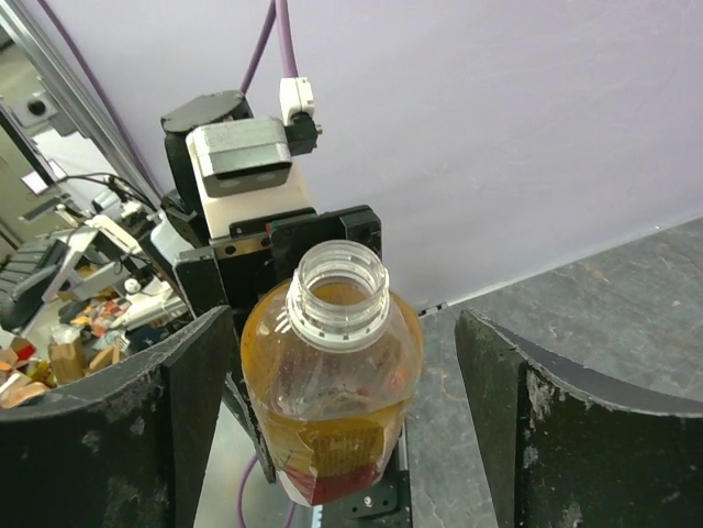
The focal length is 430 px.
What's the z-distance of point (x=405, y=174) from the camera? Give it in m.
0.705 m

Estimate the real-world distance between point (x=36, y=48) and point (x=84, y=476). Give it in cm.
76.5 cm

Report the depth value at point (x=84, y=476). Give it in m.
0.066 m

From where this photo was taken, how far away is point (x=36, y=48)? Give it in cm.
61.4 cm

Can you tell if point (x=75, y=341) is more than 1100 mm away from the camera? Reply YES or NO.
YES

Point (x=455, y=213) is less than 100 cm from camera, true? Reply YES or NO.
YES

